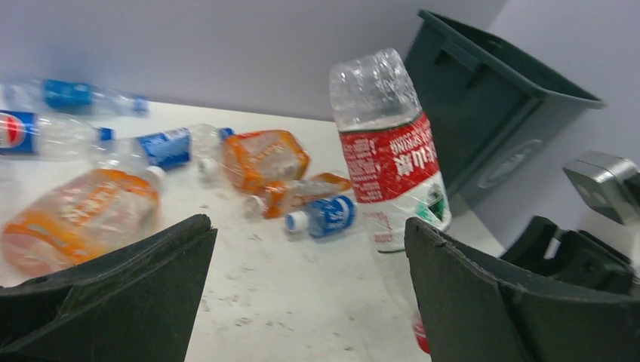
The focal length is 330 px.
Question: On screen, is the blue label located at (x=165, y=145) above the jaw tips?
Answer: yes

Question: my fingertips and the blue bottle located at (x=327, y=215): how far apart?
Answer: 0.378 meters

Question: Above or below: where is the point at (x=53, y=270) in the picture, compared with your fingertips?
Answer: below

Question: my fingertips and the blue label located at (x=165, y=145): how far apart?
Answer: 0.423 meters

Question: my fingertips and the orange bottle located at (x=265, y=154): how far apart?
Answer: 0.447 meters

